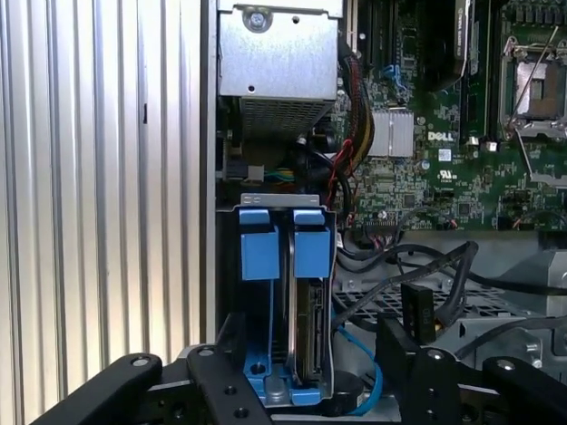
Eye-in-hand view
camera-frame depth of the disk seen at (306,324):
21 cm
